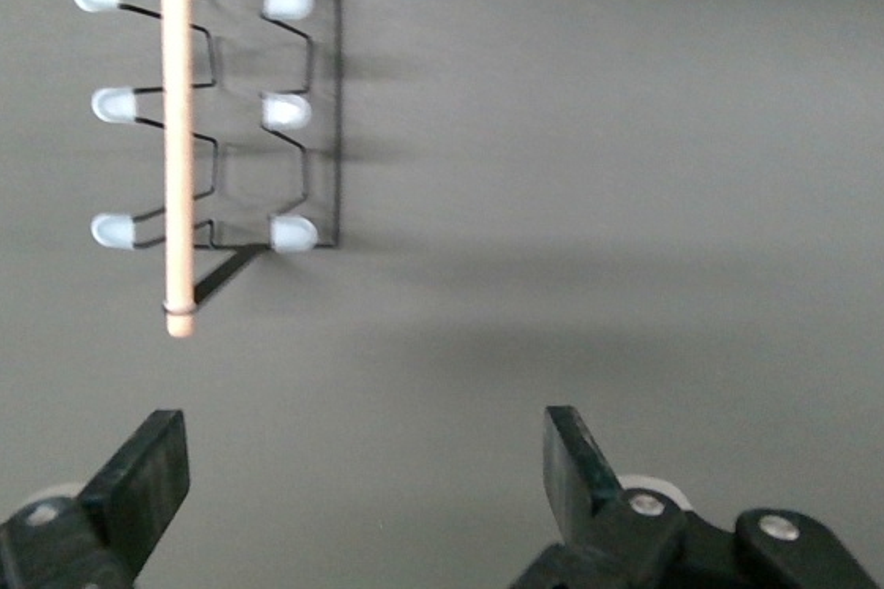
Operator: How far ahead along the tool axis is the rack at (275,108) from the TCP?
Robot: roughly 201 mm
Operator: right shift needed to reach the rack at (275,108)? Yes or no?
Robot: no
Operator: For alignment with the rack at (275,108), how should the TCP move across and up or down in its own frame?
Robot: left 66 mm / up 108 mm
